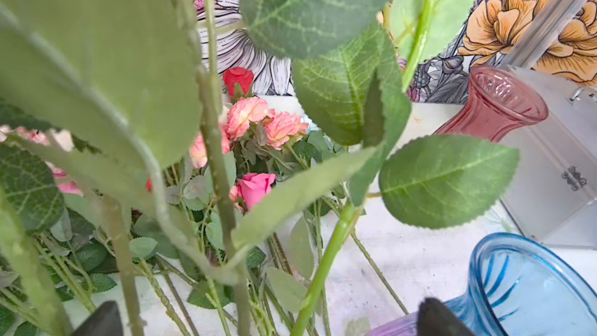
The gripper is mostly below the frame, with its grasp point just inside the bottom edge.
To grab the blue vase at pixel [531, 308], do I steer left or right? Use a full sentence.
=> Aligning the TCP with the blue vase at pixel [531, 308] requires a shift to the right.
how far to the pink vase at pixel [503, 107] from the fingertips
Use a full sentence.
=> Measured from the fingertips, the pink vase at pixel [503, 107] is 42.9 cm away.
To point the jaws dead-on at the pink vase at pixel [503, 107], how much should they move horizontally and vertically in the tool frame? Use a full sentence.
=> The in-plane displacement from the gripper axis to the pink vase at pixel [503, 107] amounts to 27.1 cm to the right and 8.9 cm down.
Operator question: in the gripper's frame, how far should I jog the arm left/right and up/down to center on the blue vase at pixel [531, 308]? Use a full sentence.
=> In the gripper frame, pointing the fingers straight at the blue vase at pixel [531, 308] calls for a shift of 19.1 cm to the right and 14.8 cm down.
